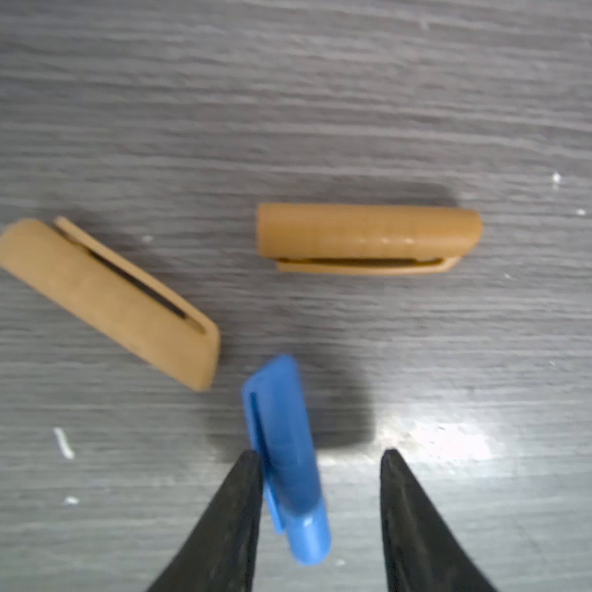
Is less or more of the tan cap seen at [108, 302] found on the photo's right half than on its left half? Less.
Would it be false to say the tan cap seen at [108, 302] is to the right of the orange-brown cap seen at [364, 236] from the camera's view? Yes.
Turn the image a quarter turn counterclockwise. Which of the blue pen cap seen at [285, 450] or the tan cap seen at [108, 302] would then be further right? The blue pen cap.
